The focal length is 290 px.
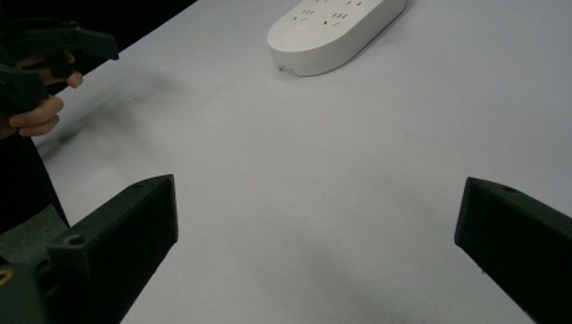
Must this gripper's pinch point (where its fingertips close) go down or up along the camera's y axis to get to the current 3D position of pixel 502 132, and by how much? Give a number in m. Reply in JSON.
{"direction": "up", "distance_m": 0.025}

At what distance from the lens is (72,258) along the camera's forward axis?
5.6 centimetres

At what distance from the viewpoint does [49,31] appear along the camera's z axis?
0.297 metres

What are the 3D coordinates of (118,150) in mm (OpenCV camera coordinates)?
(-185, -12, 322)

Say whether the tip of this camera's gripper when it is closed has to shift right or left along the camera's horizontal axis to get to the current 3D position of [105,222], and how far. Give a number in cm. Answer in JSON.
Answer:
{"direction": "left", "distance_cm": 4.9}

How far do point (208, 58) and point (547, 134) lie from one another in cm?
36.2

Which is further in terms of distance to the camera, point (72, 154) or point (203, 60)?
point (203, 60)

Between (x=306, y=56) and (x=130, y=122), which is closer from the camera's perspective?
(x=306, y=56)

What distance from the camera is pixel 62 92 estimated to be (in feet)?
1.601

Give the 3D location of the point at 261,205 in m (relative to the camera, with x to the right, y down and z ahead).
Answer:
(-0.018, 0.032, 0.215)

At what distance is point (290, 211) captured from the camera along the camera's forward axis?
204mm

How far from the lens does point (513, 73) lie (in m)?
0.216

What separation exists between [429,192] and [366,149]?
5.4cm

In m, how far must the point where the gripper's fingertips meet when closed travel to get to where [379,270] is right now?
0.085

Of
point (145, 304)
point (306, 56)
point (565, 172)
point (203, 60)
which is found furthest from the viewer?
point (203, 60)

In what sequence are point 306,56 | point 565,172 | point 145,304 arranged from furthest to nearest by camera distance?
point 306,56, point 145,304, point 565,172

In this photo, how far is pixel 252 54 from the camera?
36.1cm

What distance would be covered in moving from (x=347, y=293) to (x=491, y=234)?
0.326ft

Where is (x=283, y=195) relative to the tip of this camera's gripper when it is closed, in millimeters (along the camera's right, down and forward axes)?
(-10, 18, 102)

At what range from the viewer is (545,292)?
2.59 inches

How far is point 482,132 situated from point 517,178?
1.53 inches

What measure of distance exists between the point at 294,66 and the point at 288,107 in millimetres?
46

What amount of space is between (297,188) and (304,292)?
0.239 feet

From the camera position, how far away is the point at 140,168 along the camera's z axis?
289 millimetres

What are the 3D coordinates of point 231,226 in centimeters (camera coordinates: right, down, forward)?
(-3.9, 4.7, 21.2)

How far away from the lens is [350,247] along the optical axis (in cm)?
17.5

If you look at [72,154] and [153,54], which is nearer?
[72,154]
